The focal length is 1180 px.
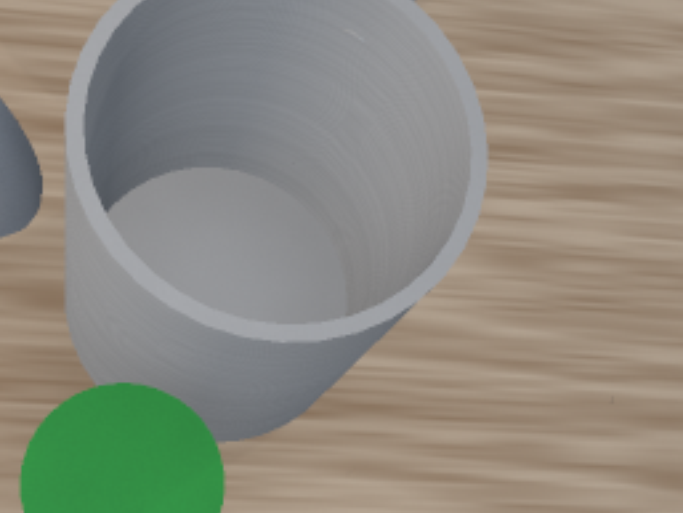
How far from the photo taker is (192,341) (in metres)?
0.199

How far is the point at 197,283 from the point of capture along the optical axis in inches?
11.34

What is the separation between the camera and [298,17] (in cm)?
23.0

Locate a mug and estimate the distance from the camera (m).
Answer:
(264, 174), 0.298 m

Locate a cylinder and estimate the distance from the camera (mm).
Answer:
(120, 487), 218 mm

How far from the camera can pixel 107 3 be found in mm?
311

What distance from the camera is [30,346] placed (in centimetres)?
27.8

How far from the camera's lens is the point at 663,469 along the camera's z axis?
305mm
